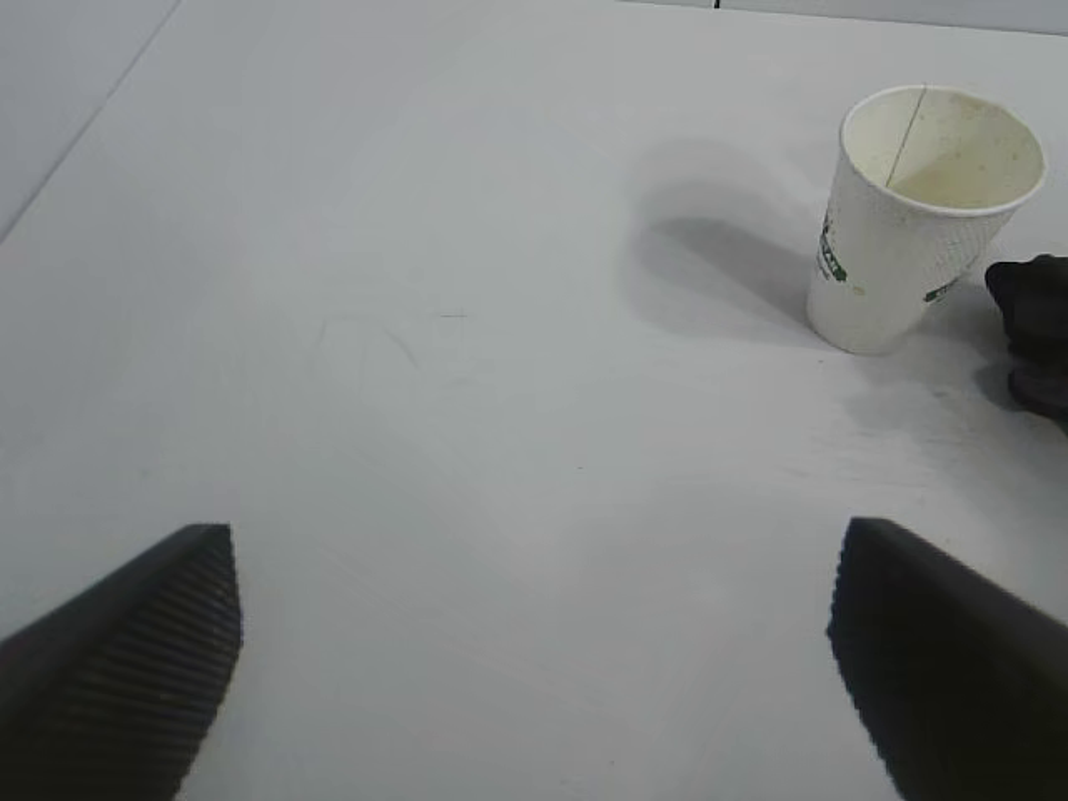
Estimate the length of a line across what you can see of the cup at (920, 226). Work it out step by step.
True span ≈ 7.8 cm
Edges: (840, 157), (967, 268)
Span in pixels = √((967 - 840)² + (268 - 157)²) = 169 px
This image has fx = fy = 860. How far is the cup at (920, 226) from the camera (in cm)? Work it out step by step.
Depth = focal length × true span / span in pixels = 860 × 7.8 / 169 = 39.7 cm
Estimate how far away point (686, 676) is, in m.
0.36
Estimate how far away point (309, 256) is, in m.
0.50
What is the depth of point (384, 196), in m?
0.53
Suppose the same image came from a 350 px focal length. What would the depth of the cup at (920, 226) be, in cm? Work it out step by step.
Depth = focal length × true span / span in pixels = 350 × 7.8 / 169 = 16.2 cm
